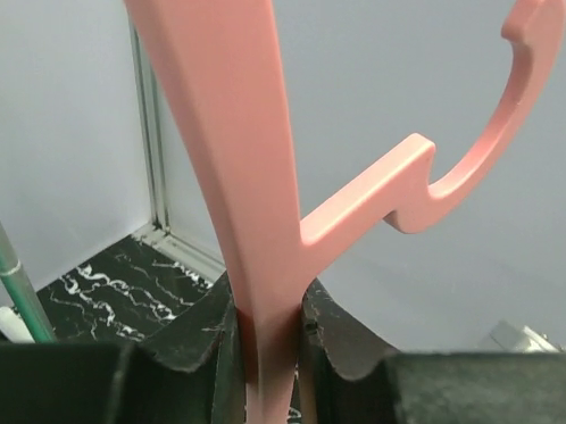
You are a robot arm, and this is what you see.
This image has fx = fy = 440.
Along the camera's viewing axis, the spot at (202, 61) is 0.06 m out.
As for the spot at (364, 28) and the spot at (241, 402), the farther away is the spot at (364, 28).
The estimated depth of the spot at (441, 206) from the camera is 0.15 m.
